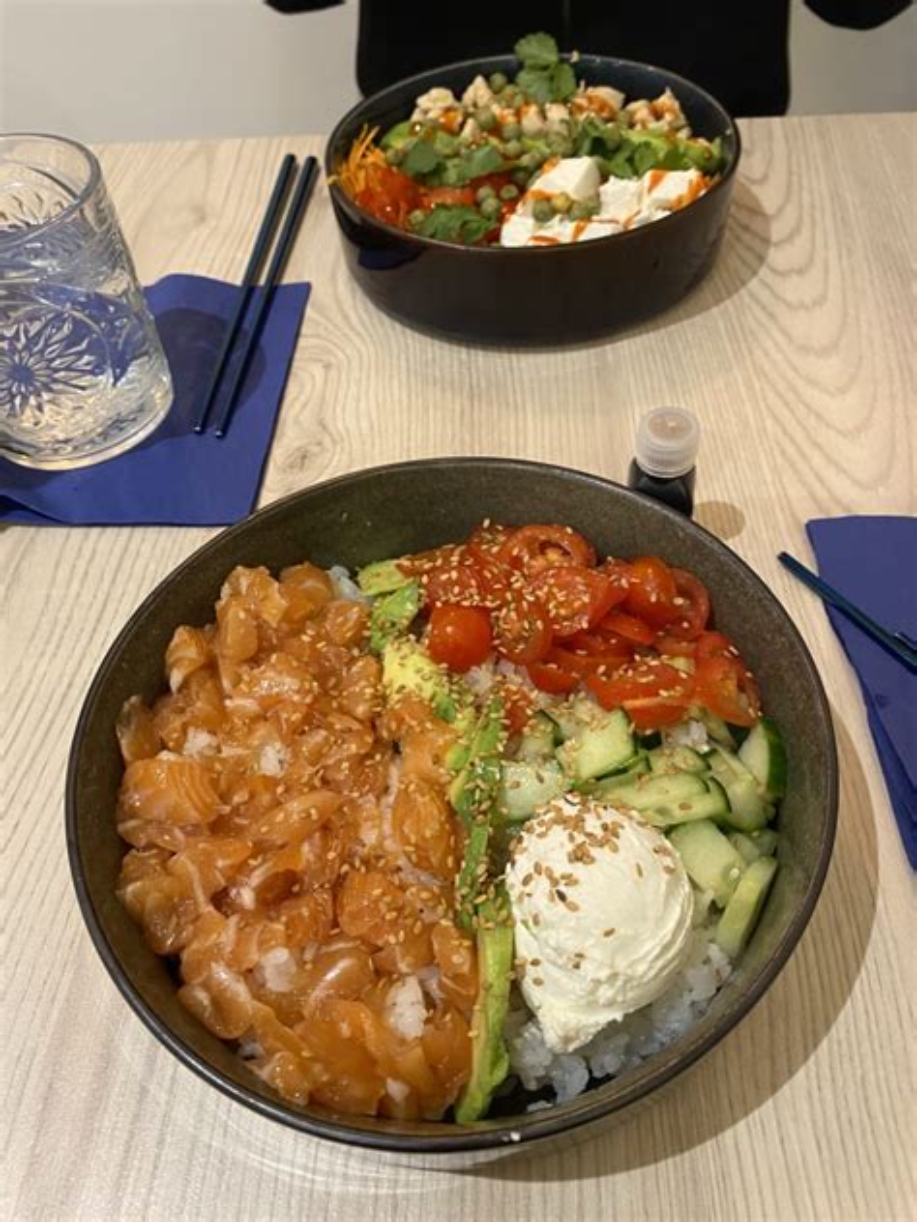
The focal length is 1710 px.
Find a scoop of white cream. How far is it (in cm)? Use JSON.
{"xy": [594, 917], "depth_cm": 50.8}
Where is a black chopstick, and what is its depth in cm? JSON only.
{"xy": [271, 283], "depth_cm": 78.3}
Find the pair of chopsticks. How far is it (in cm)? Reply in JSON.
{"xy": [252, 281], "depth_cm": 78.3}
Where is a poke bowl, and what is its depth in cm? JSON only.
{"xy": [432, 830], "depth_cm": 53.6}
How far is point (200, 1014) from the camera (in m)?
0.514
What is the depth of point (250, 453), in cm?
70.4
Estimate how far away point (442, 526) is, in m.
0.619
